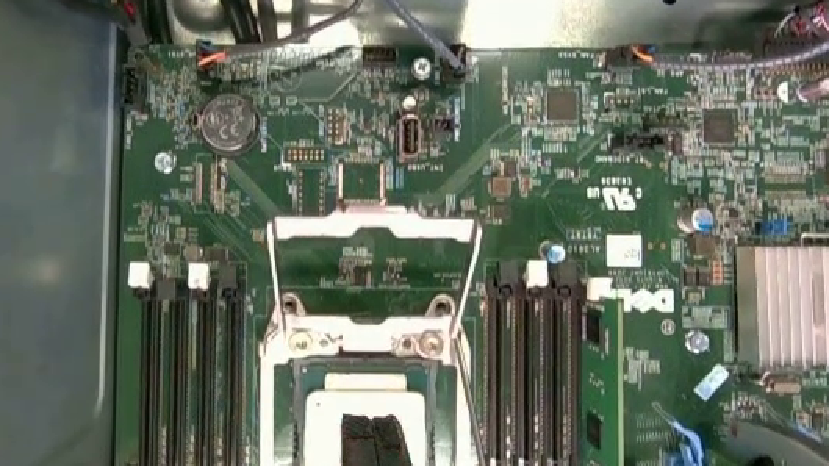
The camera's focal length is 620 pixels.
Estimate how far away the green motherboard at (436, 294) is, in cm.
22.1
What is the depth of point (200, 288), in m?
0.209
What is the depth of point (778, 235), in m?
0.223
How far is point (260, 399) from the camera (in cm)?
22.3
